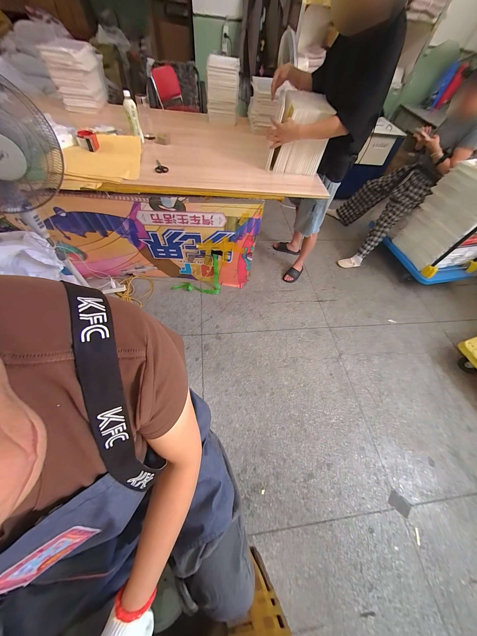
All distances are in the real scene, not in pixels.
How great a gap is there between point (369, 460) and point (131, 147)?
215.4 cm

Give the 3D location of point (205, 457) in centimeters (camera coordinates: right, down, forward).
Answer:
(-7.7, 32.0, 46.4)

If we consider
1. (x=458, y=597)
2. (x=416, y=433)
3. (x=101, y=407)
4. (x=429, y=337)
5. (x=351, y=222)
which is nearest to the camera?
(x=101, y=407)

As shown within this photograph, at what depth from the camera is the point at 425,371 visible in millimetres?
1404

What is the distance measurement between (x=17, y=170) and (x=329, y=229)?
2.338 metres

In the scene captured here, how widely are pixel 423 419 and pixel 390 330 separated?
0.612 m

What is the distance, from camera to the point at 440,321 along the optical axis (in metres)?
1.634

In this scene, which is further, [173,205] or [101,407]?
[173,205]

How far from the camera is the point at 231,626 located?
514mm

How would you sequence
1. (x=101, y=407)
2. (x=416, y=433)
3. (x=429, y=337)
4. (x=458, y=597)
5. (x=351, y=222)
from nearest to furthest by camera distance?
(x=101, y=407)
(x=458, y=597)
(x=416, y=433)
(x=429, y=337)
(x=351, y=222)

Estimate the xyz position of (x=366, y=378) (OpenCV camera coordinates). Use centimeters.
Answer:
(85.3, 40.4, 134.5)

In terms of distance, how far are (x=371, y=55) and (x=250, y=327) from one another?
4.961ft

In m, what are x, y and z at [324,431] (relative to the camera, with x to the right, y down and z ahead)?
(0.497, 0.657, 1.170)

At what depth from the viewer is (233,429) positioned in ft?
3.711

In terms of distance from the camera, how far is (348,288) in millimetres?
1755

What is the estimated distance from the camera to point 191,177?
1.032m

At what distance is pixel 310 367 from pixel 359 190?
6.218 feet

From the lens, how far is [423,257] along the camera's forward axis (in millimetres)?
1631

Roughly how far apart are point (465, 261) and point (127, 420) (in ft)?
8.495

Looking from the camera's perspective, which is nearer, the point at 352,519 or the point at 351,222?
the point at 352,519

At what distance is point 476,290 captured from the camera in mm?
1840

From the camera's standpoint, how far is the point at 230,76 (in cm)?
128.2

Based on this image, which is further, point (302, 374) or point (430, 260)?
point (430, 260)
